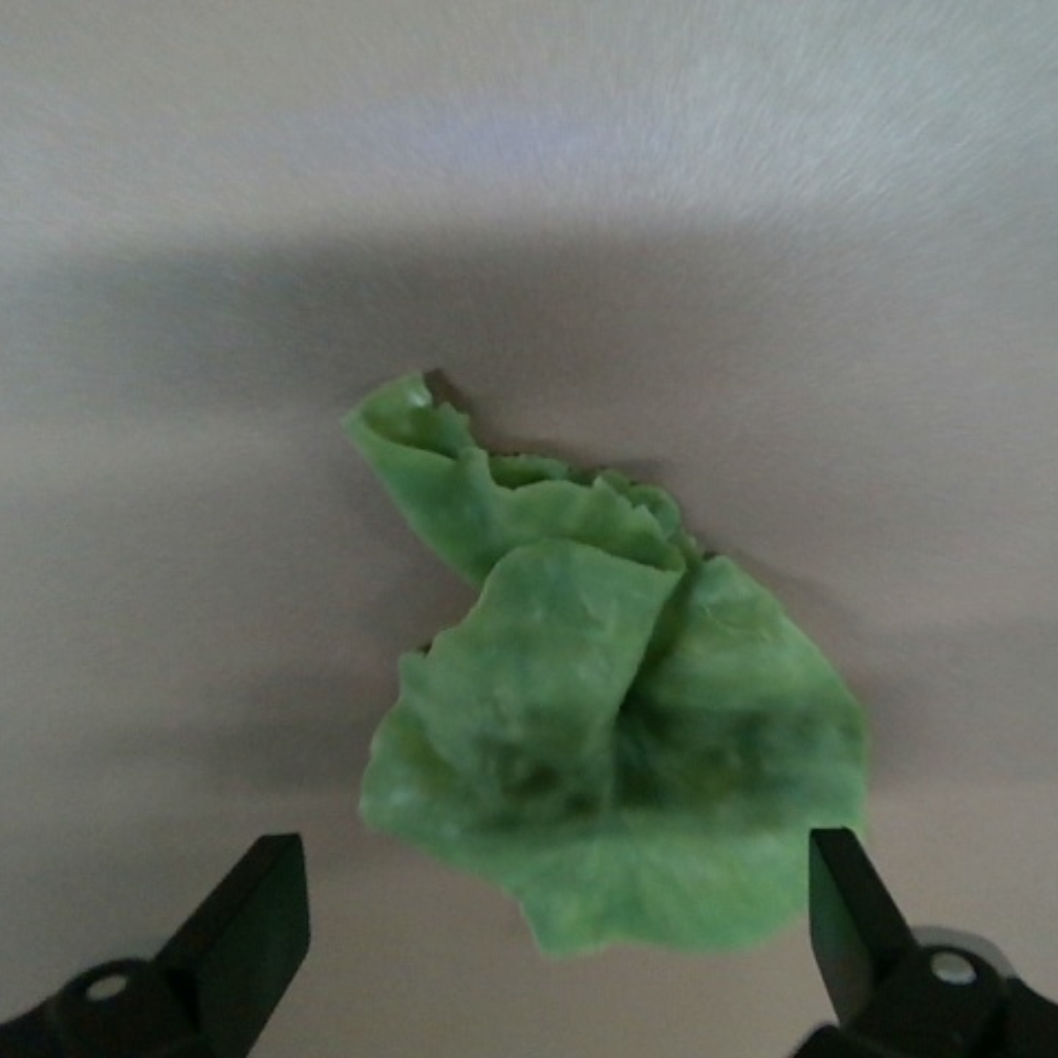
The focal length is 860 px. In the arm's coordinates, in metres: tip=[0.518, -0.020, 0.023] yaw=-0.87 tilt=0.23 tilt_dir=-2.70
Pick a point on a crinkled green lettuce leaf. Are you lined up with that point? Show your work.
Crinkled green lettuce leaf: pixel (622, 743)
Where the gripper would land: (560, 841)
Offset right in the picture: about 0.011 m
Offset up in the picture: about 0.018 m
Picture right, in the arm's axes = (cos(yaw), sin(yaw)) = (cos(-0.87), sin(-0.87)) = (0.645, -0.764)
Picture up, in the arm's axes = (-sin(yaw), cos(yaw)) = (0.764, 0.645)
Move = offset right * picture right + offset up * picture up = 0.011 * (0.645, -0.764) + 0.018 * (0.764, 0.645) = (0.021, 0.003) m
New position = tip + move = (0.518, -0.020) + (0.021, 0.003) = (0.539, -0.017) m
Distance to move = sqrt(0.021^2 + 0.003^2) = 0.021 m
Lined up (within 0.02 m)? 0.021 >= 0.02, so no
